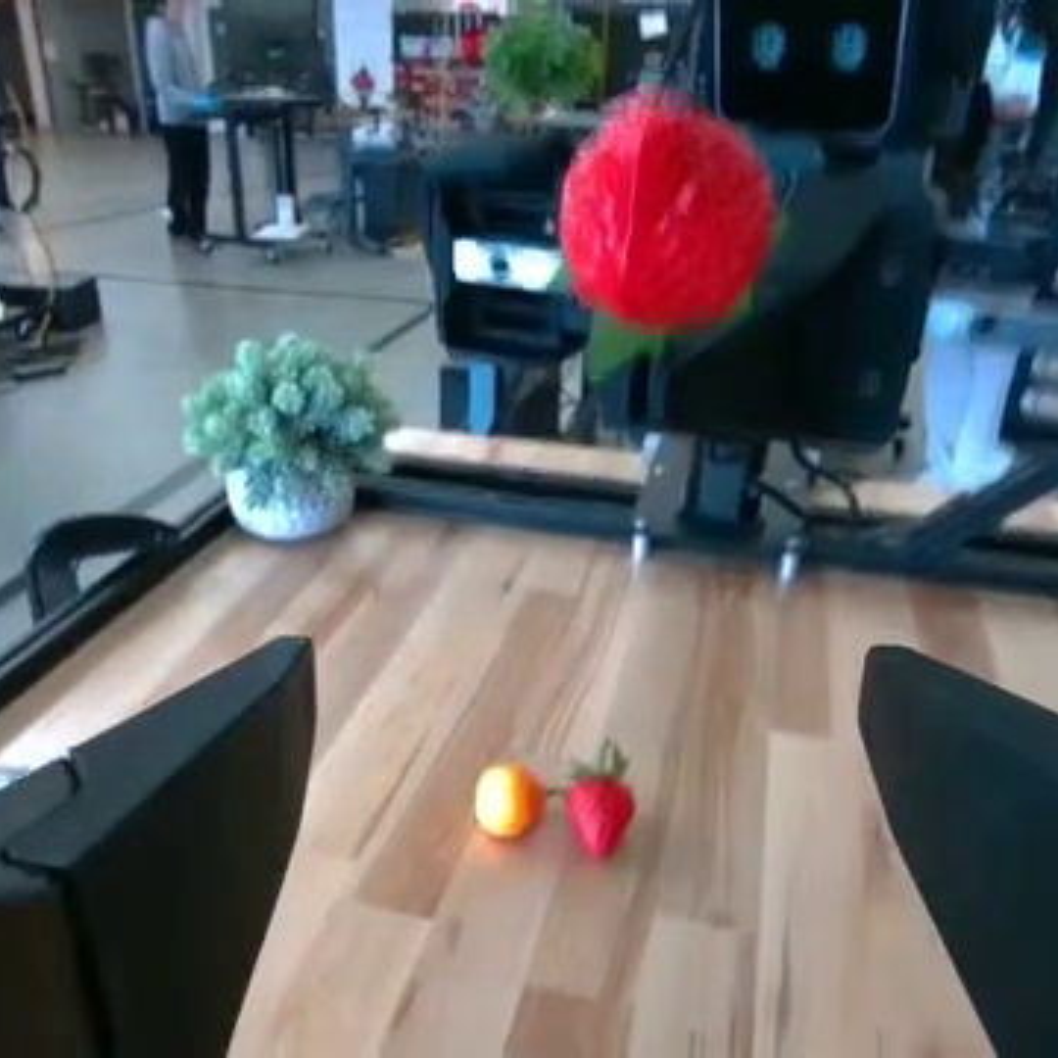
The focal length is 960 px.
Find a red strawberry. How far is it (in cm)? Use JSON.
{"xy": [601, 803], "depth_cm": 43.1}
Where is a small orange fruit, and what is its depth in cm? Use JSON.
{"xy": [509, 794], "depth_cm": 43.9}
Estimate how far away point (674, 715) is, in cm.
53.1
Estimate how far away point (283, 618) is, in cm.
61.8
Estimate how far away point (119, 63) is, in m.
5.544
